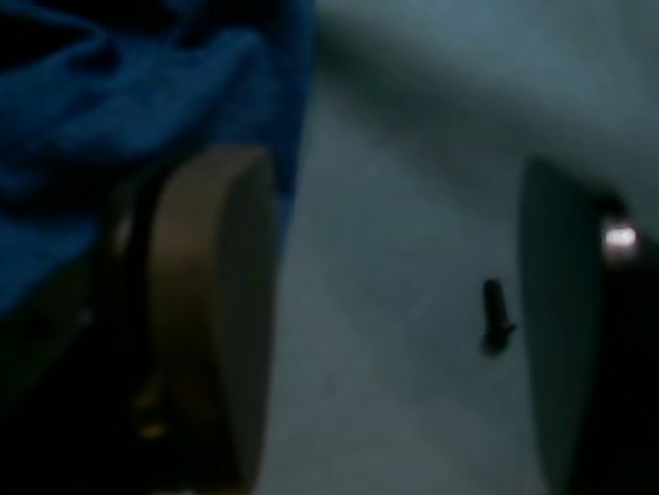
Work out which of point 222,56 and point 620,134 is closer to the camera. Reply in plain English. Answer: Checking point 222,56 against point 620,134, the one with less depth is point 222,56.
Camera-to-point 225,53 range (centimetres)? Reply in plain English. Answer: The camera's distance to point 225,53 comes out to 20.9cm.
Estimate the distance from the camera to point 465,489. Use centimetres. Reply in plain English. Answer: The distance from the camera to point 465,489 is 22.4cm.
